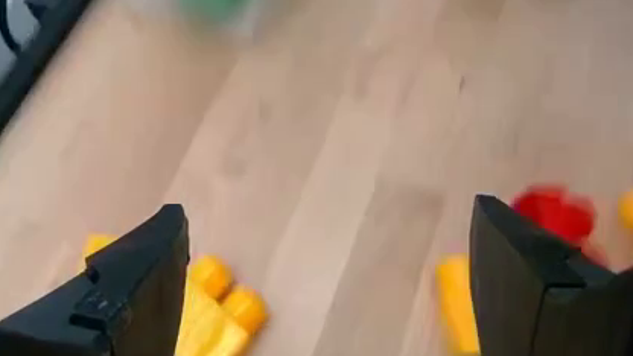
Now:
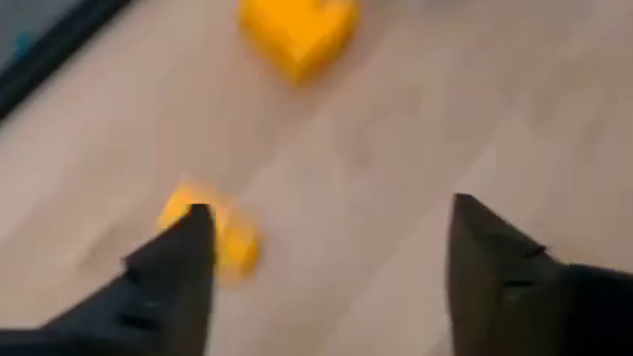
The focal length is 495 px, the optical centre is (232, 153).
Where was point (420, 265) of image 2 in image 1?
[304, 235]
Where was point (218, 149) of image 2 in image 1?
[122, 198]
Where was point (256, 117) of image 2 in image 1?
[146, 163]
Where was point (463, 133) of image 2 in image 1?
[308, 124]
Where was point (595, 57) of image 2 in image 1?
[387, 38]
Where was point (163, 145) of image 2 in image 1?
[76, 209]
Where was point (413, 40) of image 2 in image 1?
[251, 66]
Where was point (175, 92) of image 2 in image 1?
[75, 163]
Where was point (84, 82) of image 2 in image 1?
out of view
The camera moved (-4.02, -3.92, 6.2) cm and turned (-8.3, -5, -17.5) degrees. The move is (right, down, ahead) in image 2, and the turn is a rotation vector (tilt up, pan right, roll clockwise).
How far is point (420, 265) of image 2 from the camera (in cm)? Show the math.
In image 1: (304, 235)
Lens distortion: small
Corrected for the turn = (304, 235) rotated by (8.3, 5, 17.5) degrees = (329, 189)
Disparity in x = 329 - 420 = -91 px
Pixels from centre = 329 - 232 = 97 px
Depth = (focal length * move right - pixels from centre * move ahead) / disparity = (495 * (-4.02) - 97 * 6.2) / (-91) = (-1989.9 - 601.4) / (-91) = -2591.3 / (-91) = 28.5 cm
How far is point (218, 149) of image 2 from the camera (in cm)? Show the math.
In image 1: (122, 198)
Lens distortion: small
Corrected for the turn = (122, 198) rotated by (8.3, 5, 17.5) degrees = (168, 99)
Disparity in x = 168 - 218 = -50 px
Pixels from centre = 168 - 232 = -64 px
Depth = (focal length * move right - pixels from centre * move ahead) / disparity = (495 * (-4.02) - (-64) * 6.2) / (-50) = (-1989.9 - (-396.8)) / (-50) = -1593.1 / (-50) = 31.9 cm
